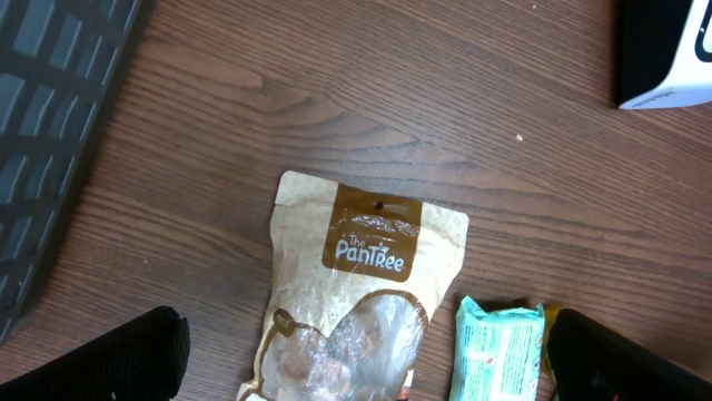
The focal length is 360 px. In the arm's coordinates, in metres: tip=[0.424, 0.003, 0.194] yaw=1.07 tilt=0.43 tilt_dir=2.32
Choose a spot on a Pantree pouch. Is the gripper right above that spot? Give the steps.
Pantree pouch: at (362, 280)
Going straight down, the gripper lands at: (322, 235)
Offset right in the picture ≈ 0.029 m
Offset up in the picture ≈ -0.032 m
Picture right, in the arm's axes = (cos(yaw), sin(yaw)) = (cos(1.07), sin(1.07)) = (0.480, 0.877)
Picture up, in the arm's axes = (-sin(yaw), cos(yaw)) = (-0.877, 0.480)
Move = offset right × picture right + offset up × picture up = 0.029 × (0.480, 0.877) + (-0.032) × (-0.877, 0.480) = (0.042, 0.010) m
Goal = tip + move = (0.424, 0.003) + (0.042, 0.010) = (0.466, 0.013) m
Distance to move = √(0.042² + 0.010²) = 0.043 m
Lined up (within 0.02 m)? 0.043 ≥ 0.02, so no
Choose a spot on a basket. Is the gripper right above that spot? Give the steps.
Basket: at (45, 124)
Going straight down, the gripper lands at: (322, 235)
Offset right in the picture ≈ -0.148 m
Offset up in the picture ≈ 0.068 m
Picture right, in the arm's axes = (cos(yaw), sin(yaw)) = (cos(1.07), sin(1.07)) = (0.480, 0.877)
Picture up, in the arm's axes = (-sin(yaw), cos(yaw)) = (-0.877, 0.480)
Move = offset right × picture right + offset up × picture up = -0.148 × (0.480, 0.877) + 0.068 × (-0.877, 0.480) = (-0.131, -0.097) m
Goal = tip + move = (0.424, 0.003) + (-0.131, -0.097) = (0.293, -0.094) m
Distance to move = √((-0.131)² + (-0.097)²) = 0.163 m
Lined up (within 0.02 m)? 0.163 ≥ 0.02, so no
